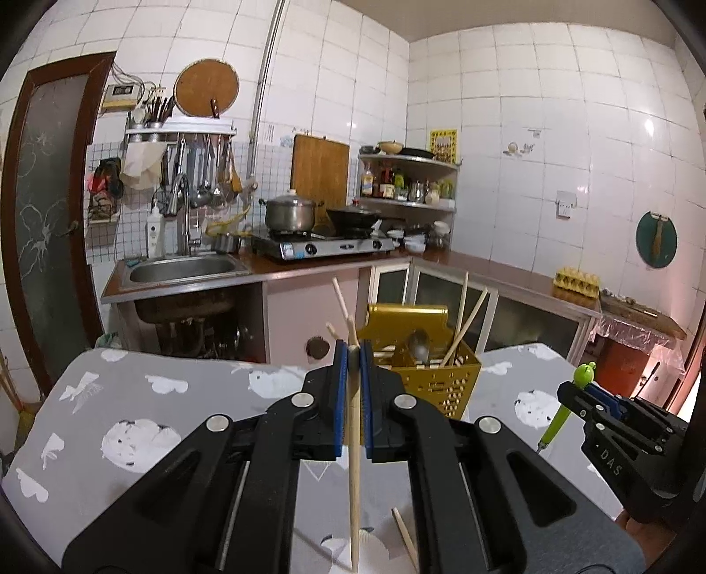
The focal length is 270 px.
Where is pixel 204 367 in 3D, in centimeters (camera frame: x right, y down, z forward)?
(-25.2, 14.7, 39.8)

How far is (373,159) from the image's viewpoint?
1825 mm

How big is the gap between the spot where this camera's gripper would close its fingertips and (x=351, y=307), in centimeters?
131.1

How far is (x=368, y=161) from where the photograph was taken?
1864mm

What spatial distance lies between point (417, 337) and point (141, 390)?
420 millimetres

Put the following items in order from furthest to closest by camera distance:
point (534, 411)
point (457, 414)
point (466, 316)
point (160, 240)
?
1. point (466, 316)
2. point (160, 240)
3. point (534, 411)
4. point (457, 414)

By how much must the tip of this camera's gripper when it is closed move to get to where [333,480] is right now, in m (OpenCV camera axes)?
(-0.021, 0.187, 0.114)

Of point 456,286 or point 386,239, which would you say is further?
point 386,239

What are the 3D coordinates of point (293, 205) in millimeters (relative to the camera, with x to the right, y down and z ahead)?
(-272, -347, 1193)

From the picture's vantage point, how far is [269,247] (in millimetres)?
1169

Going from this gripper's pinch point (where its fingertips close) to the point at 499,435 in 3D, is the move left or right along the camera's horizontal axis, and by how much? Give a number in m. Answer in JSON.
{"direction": "right", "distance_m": 0.039}

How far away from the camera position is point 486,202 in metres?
1.71

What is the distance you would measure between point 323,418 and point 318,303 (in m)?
1.20

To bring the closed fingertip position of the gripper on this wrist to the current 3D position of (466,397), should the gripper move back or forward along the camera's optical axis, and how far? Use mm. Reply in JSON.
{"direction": "forward", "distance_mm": 162}

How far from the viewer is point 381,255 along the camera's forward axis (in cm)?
146.9

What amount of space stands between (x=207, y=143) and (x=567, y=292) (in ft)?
6.60

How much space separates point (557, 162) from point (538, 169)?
149 mm

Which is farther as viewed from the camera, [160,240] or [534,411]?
[160,240]

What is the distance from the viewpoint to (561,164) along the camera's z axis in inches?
48.76

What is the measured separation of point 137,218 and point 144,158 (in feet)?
1.06

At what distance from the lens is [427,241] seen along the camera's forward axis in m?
1.98

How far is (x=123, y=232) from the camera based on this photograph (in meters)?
0.98

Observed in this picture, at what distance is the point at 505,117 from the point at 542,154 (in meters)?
0.38

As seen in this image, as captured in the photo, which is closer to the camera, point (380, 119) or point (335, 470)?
point (335, 470)

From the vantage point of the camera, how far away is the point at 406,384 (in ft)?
0.91

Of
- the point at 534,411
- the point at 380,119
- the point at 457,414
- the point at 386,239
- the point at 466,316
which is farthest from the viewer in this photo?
the point at 380,119

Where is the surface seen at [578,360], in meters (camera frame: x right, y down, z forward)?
(1.025, 0.358, 0.884)
